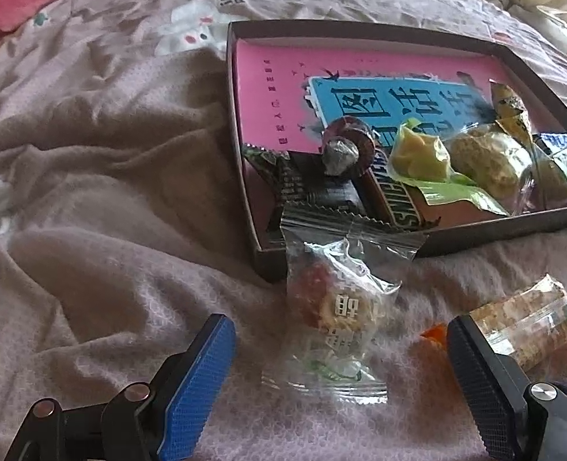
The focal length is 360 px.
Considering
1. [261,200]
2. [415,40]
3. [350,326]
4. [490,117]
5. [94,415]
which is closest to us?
[94,415]

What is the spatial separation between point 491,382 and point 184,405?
76 mm

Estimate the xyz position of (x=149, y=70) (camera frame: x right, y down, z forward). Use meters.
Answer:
(-0.101, -0.114, 0.228)

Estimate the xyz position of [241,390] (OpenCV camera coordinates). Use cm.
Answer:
(-1.9, 6.3, 13.2)

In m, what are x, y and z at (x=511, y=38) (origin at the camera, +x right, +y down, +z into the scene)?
(0.357, -0.318, 0.430)

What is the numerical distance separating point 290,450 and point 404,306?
8.6 centimetres

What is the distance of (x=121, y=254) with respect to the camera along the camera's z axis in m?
0.146

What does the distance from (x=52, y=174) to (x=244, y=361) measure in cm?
16.7

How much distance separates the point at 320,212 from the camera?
155 millimetres

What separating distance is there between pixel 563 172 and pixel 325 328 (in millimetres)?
182

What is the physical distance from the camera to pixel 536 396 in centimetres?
6.0

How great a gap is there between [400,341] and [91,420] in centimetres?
13.2

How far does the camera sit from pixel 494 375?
7.2cm

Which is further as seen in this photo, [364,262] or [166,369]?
[364,262]

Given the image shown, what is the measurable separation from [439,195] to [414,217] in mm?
26

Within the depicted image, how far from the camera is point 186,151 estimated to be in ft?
0.654

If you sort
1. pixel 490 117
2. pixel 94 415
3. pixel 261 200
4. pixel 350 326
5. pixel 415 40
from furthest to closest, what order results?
1. pixel 415 40
2. pixel 490 117
3. pixel 261 200
4. pixel 350 326
5. pixel 94 415

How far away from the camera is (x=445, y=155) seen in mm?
185

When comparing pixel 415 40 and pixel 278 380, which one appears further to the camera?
pixel 415 40

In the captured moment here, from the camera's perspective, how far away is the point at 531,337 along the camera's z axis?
0.438 feet

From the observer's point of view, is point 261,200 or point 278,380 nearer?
point 278,380

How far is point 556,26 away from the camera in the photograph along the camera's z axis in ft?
3.099

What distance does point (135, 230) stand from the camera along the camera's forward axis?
176 millimetres
